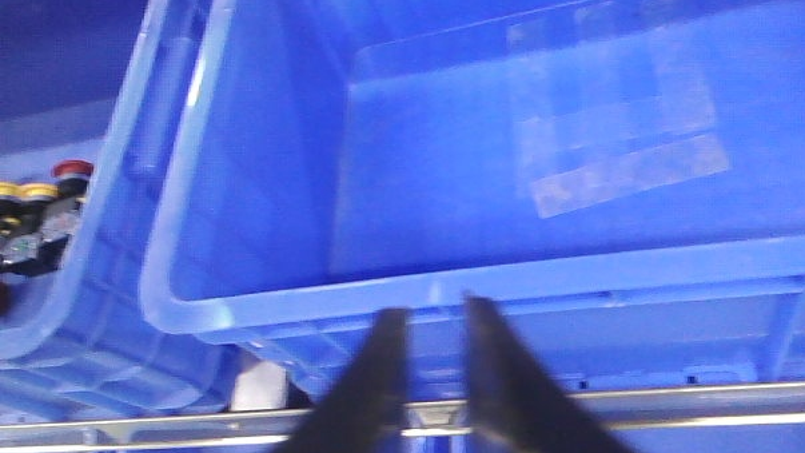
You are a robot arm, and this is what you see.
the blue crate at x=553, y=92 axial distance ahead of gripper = 0.40 m.
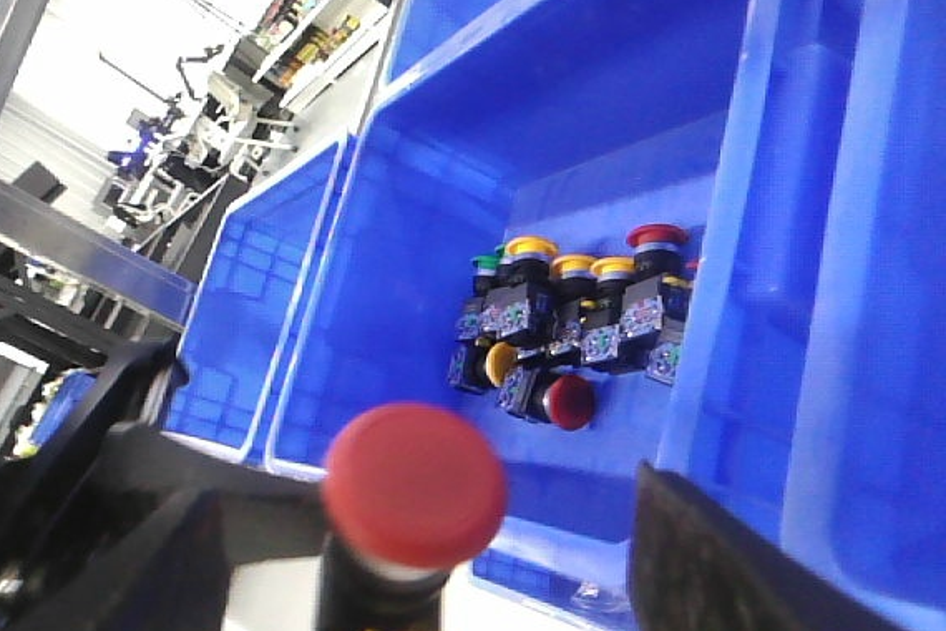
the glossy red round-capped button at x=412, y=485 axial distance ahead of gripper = 0.04 m.
